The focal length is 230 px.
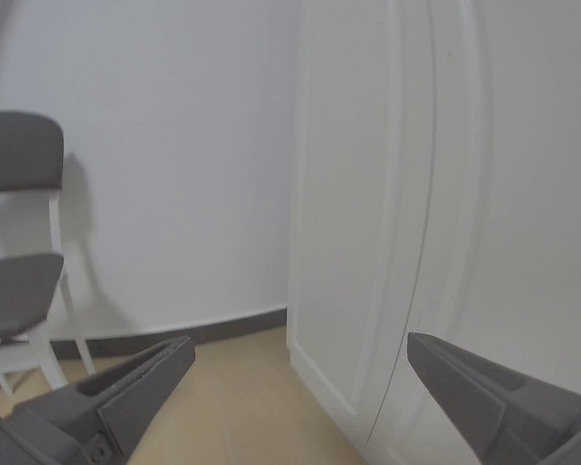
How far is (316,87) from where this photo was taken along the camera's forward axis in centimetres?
46.7

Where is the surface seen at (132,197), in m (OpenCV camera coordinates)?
(-0.476, -0.102, 0.617)

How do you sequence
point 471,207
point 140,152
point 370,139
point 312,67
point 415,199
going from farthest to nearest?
point 140,152 → point 312,67 → point 370,139 → point 415,199 → point 471,207

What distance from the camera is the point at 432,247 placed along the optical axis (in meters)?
0.268

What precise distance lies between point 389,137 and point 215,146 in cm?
55.9

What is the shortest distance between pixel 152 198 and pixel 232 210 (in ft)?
0.850

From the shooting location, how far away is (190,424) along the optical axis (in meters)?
0.487

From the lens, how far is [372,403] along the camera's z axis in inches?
14.76

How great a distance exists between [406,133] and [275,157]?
0.566 meters

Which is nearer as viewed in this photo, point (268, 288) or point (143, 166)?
point (143, 166)

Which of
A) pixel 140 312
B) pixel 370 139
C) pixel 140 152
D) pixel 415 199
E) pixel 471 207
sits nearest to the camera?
pixel 471 207

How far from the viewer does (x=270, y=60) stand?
693 millimetres

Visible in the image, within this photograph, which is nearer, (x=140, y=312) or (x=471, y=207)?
(x=471, y=207)

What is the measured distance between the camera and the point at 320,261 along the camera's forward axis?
0.511 metres

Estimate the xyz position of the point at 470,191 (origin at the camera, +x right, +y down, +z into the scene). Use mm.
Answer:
(202, -45, 217)

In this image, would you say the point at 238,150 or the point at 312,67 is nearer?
the point at 312,67

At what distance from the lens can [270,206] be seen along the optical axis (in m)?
0.829

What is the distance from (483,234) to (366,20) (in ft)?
1.308

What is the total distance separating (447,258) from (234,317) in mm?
792

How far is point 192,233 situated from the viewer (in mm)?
727

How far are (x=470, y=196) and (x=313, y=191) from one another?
1.104 ft

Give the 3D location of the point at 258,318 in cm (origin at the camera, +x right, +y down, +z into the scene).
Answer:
(-12.9, 34.7, 90.9)

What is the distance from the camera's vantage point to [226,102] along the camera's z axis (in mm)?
672
